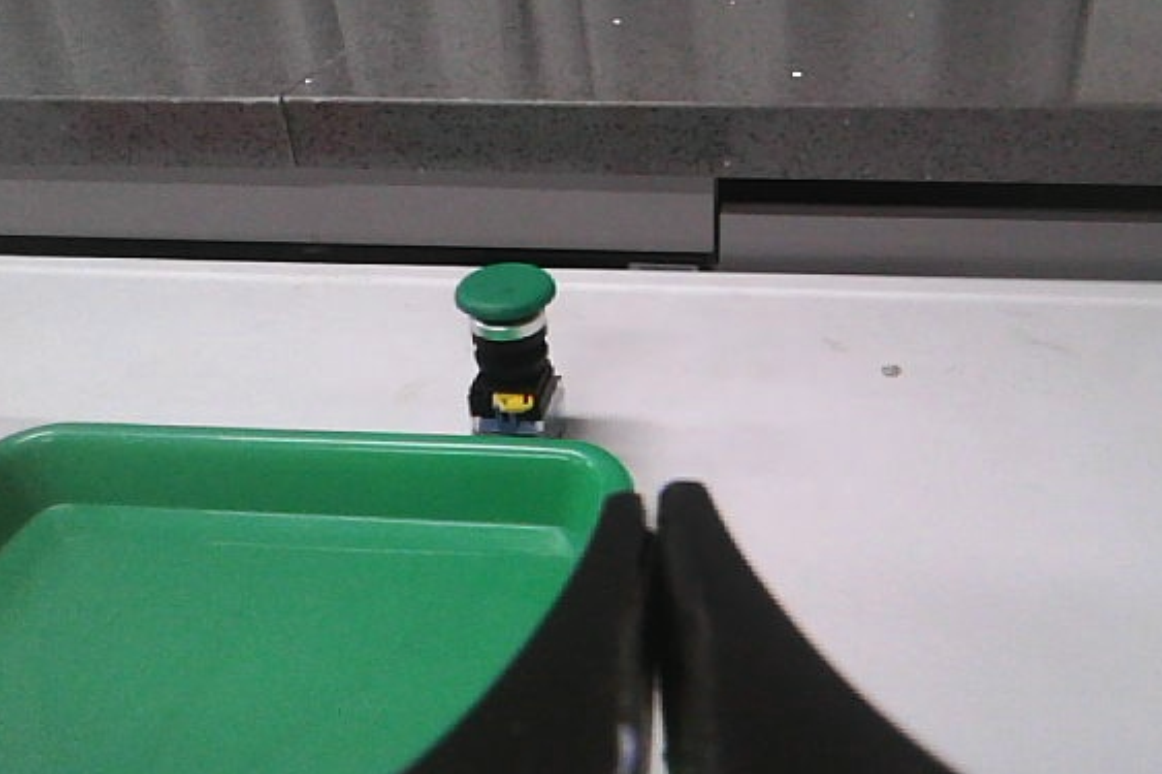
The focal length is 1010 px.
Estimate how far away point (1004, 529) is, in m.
0.372
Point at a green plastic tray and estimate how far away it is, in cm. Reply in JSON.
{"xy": [242, 616], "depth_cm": 34.3}
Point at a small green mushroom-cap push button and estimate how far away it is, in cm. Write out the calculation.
Pixel: (502, 292)
Endpoints: (457, 294), (554, 294)
Apparent size = 554 − 457 = 97 px
Real size ≈ 3.6 cm
Distance = focal length × real size / apparent size = 1010 × 3.6 / 97 = 37.5 cm
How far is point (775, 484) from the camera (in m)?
0.396
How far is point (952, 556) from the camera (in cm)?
36.0
